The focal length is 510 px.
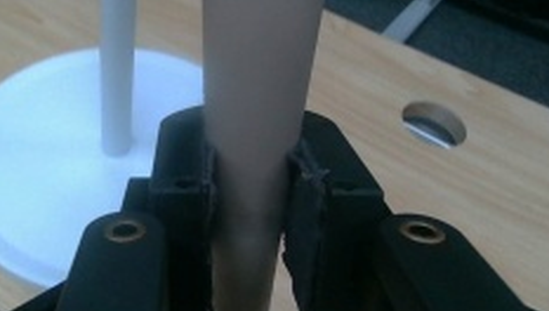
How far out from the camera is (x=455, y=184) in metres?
0.386

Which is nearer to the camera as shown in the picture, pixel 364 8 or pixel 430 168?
pixel 430 168

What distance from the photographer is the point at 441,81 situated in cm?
46.4

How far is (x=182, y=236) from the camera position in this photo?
0.076 metres

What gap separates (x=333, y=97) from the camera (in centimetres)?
42.3

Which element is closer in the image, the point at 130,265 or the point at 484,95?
the point at 130,265

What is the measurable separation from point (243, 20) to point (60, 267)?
0.793 ft

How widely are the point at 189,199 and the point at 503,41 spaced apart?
6.089 feet

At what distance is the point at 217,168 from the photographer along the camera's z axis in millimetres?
87

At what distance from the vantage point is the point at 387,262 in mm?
71

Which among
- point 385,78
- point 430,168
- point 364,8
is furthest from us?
point 364,8

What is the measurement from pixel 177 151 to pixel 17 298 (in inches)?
9.04

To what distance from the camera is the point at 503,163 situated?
0.411 metres

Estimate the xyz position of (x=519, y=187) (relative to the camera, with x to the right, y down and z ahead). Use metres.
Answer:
(0.172, 0.022, 0.398)

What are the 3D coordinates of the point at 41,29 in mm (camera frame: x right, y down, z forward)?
(-200, -108, 411)

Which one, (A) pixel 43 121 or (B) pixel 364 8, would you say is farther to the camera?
(B) pixel 364 8

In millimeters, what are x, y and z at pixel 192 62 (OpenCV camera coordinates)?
(-69, -77, 418)

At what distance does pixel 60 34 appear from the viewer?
41.1 cm

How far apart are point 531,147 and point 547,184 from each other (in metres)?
0.036

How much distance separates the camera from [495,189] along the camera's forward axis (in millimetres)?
391

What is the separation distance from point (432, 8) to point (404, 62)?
1379 mm

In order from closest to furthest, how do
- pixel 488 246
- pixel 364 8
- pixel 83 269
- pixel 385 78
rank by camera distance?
pixel 83 269, pixel 488 246, pixel 385 78, pixel 364 8
